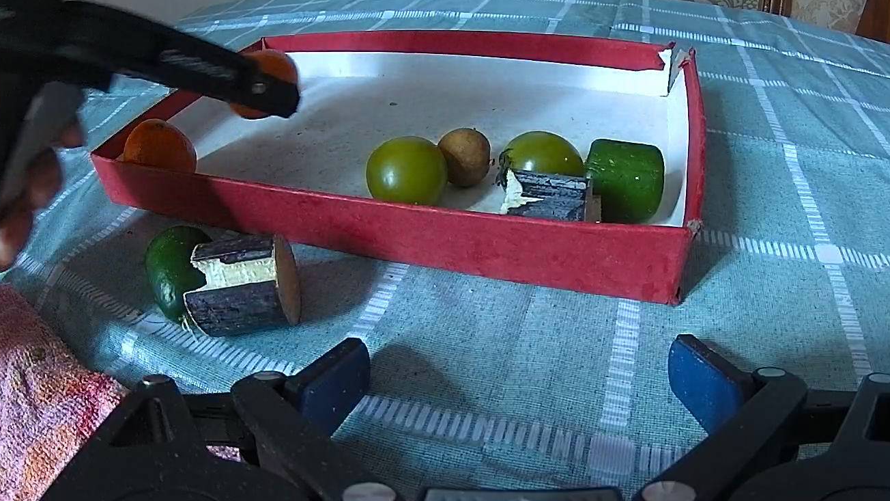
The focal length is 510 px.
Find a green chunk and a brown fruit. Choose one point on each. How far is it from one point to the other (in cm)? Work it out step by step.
Green chunk: at (626, 179), depth ≈ 19.6 cm
Brown fruit: at (465, 156), depth ≈ 22.3 cm
Gap in the image plane ≈ 6.6 cm
Depth gap = 22.3 − 19.6 = 2.7 cm
Total distance = √(gap in the image plane² + depth gap²) = √(6.6² + 2.7²) = 7.1 cm
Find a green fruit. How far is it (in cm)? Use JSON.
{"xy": [167, 268], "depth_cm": 16.1}
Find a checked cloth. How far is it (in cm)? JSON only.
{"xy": [833, 281], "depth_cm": 18.5}
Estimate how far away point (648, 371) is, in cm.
15.7
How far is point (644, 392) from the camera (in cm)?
15.0
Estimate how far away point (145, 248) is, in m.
0.20
